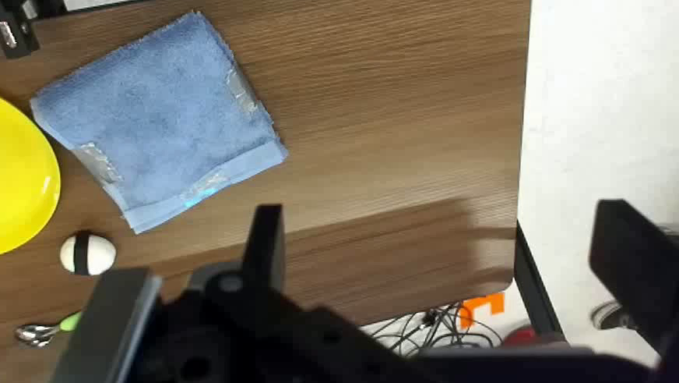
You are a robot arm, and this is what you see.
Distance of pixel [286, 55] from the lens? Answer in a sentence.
Pixel [286, 55] sits 510 mm from the camera.

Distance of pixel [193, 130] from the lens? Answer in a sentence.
Pixel [193, 130] sits 503 mm from the camera.

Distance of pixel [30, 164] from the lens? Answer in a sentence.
Pixel [30, 164] sits 520 mm from the camera.

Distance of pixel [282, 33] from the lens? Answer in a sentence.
Pixel [282, 33] sits 498 mm from the camera.

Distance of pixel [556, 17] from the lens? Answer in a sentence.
Pixel [556, 17] sits 1258 mm from the camera.

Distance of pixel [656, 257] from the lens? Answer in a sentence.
Pixel [656, 257] sits 131 mm from the camera.

